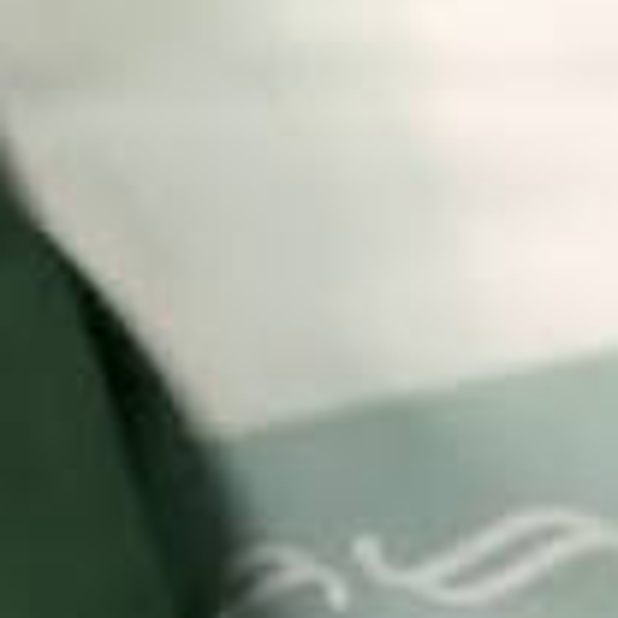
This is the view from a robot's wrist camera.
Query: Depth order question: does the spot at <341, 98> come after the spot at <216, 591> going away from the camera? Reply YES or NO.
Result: NO.
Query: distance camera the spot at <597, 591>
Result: 14.0 centimetres.
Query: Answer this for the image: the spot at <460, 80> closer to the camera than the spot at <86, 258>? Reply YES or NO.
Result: YES.
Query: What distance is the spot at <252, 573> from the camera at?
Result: 16.0 centimetres.
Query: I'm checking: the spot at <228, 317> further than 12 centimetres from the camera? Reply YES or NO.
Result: YES.
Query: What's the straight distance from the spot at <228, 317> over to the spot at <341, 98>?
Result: 2.8 centimetres.
